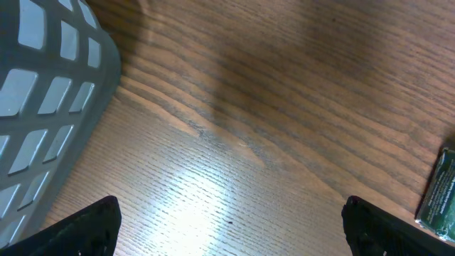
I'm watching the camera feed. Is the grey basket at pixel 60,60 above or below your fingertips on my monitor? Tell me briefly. The grey basket at pixel 60,60 appears above the fingertips in the frame.
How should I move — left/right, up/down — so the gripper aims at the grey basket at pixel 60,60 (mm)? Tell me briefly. You'd go 88 millimeters to the left and 52 millimeters up.
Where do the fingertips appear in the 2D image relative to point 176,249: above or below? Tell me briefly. In the 2D image, the fingertips are above point 176,249.
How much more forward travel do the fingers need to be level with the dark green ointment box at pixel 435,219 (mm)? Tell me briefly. Around 54 millimeters forward.
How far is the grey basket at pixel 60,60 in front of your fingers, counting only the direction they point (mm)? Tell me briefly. Approx. 53 millimeters.
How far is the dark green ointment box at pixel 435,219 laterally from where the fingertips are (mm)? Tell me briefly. That's 155 millimeters to the right.
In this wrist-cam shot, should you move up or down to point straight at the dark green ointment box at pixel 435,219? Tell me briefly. Down, in its own frame.
